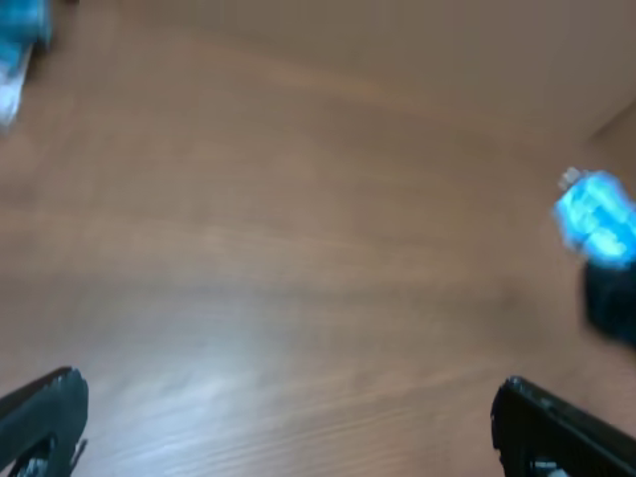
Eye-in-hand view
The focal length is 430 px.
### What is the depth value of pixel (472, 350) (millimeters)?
511 millimeters, roughly.

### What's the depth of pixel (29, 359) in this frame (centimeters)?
The depth is 31.3 centimeters.

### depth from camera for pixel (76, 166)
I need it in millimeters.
424 millimeters, roughly.

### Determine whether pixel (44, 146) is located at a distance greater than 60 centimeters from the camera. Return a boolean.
False

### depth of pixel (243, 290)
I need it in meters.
0.426 meters, roughly.

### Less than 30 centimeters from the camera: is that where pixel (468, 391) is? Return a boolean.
False

